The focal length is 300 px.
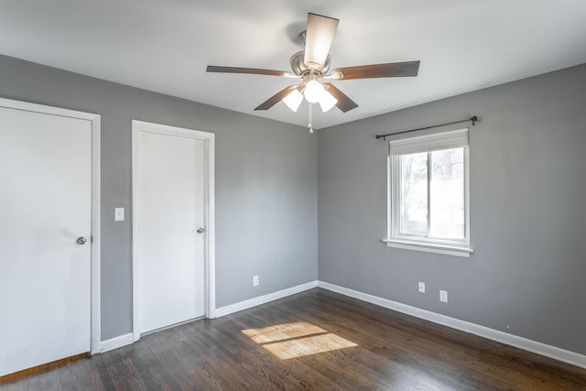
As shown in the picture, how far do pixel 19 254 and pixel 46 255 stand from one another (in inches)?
6.2

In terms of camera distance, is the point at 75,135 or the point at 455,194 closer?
the point at 75,135

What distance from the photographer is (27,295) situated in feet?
7.44

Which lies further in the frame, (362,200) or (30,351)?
(362,200)

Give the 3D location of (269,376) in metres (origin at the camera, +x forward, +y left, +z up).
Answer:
(2.25, 0.17, -1.36)

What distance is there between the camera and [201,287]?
3.32 m

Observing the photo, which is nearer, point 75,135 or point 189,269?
point 75,135

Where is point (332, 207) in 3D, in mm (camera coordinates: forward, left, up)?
(4273, -567, -169)

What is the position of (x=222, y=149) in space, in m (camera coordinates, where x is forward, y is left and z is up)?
(3.43, 0.81, 0.52)

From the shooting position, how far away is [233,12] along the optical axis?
66.7 inches

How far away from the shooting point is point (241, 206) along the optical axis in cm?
362

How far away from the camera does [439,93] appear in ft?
9.87

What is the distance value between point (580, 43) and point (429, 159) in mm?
1493

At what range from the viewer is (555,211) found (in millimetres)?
2486

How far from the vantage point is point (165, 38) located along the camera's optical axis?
196 cm

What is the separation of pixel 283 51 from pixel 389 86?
1.19 m

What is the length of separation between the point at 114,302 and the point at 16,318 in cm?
64

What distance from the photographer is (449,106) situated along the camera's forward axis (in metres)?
3.10

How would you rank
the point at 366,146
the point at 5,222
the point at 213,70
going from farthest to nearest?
the point at 366,146, the point at 5,222, the point at 213,70

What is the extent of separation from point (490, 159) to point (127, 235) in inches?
136

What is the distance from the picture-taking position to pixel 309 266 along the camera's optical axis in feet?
14.4

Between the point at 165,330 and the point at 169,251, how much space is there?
781mm

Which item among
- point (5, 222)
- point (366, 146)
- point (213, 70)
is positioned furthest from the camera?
point (366, 146)
